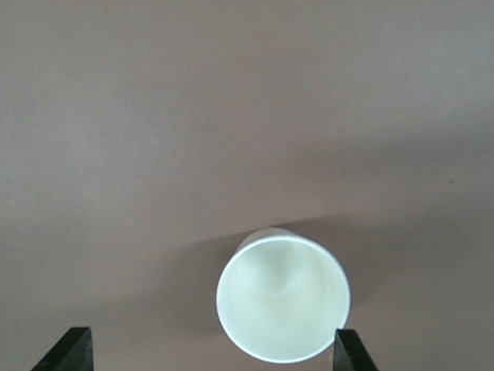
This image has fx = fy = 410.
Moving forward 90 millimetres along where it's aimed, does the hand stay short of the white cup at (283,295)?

yes

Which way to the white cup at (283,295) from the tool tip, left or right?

right

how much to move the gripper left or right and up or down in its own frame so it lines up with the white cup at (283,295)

45 millimetres right, 27 millimetres down

